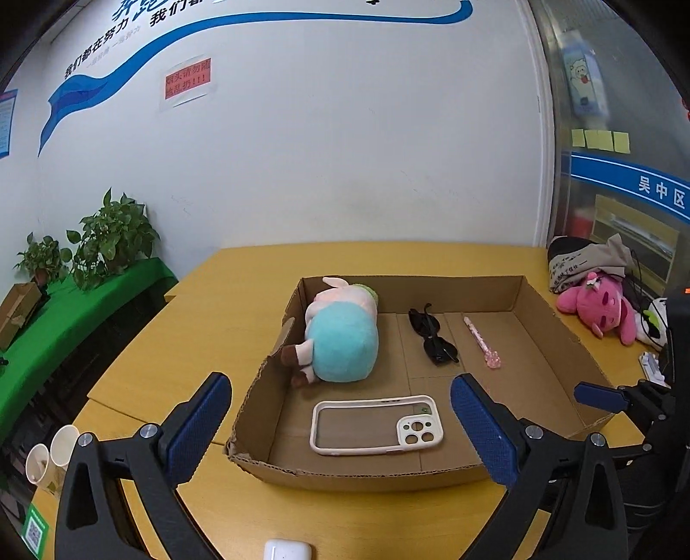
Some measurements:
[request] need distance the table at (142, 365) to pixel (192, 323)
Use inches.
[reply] 6.3 inches
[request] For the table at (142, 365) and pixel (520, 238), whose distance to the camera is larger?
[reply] Pixel (520, 238)
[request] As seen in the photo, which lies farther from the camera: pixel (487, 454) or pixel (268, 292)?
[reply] Pixel (268, 292)
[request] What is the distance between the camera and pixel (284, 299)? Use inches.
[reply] 23.6 inches
